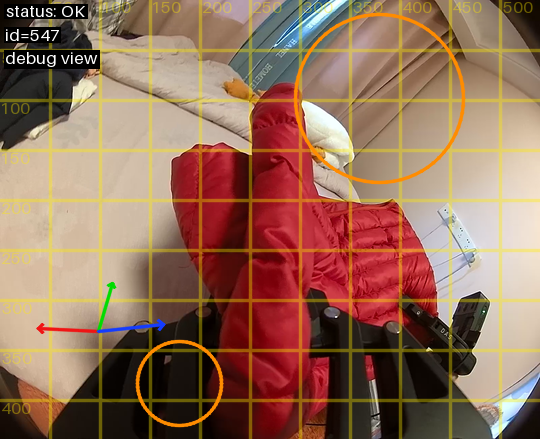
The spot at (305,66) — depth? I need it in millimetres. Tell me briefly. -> 1107 mm.
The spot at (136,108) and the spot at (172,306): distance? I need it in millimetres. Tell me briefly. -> It comes to 565 mm.
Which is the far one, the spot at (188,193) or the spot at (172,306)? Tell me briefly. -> The spot at (172,306), it's more distant.
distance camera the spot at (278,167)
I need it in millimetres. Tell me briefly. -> Around 87 mm.
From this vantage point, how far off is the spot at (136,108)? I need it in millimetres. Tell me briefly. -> Estimated at 453 mm.
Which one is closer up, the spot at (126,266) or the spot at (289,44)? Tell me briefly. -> The spot at (126,266), by the look of it.
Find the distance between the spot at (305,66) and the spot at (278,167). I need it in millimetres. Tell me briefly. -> 1467 mm or so.
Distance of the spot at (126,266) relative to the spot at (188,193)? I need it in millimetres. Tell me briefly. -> About 229 mm apart.
